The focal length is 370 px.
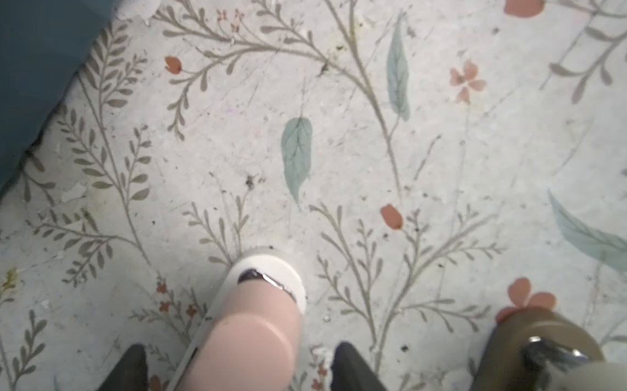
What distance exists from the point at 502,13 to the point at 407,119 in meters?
0.040

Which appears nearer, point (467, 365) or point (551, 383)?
point (551, 383)

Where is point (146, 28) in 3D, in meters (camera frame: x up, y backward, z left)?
(0.054, -0.114, 0.057)

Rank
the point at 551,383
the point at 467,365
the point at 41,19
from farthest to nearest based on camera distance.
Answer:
1. the point at 467,365
2. the point at 551,383
3. the point at 41,19

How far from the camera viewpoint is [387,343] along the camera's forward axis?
134 millimetres

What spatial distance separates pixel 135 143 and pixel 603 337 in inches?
6.25

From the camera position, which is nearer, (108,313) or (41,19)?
(41,19)

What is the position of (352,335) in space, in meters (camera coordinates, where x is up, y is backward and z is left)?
(-0.043, -0.133, -0.011)

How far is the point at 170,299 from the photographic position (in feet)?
0.419

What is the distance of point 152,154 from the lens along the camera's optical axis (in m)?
0.120

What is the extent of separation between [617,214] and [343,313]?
85 mm

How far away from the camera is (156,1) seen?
0.113 meters

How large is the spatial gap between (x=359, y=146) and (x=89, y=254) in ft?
0.336

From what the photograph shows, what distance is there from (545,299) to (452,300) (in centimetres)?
2.7

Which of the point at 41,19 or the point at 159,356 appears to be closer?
the point at 41,19

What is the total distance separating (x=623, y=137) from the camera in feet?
0.419

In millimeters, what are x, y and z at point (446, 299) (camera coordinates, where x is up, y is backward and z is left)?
(-30, -132, -40)

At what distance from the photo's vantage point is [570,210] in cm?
13.0

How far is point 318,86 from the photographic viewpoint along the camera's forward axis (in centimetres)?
12.0

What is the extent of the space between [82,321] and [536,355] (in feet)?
0.482

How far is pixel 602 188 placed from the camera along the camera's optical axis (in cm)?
13.0

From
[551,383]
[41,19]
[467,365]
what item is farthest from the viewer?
[467,365]

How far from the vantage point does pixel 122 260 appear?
0.410 feet
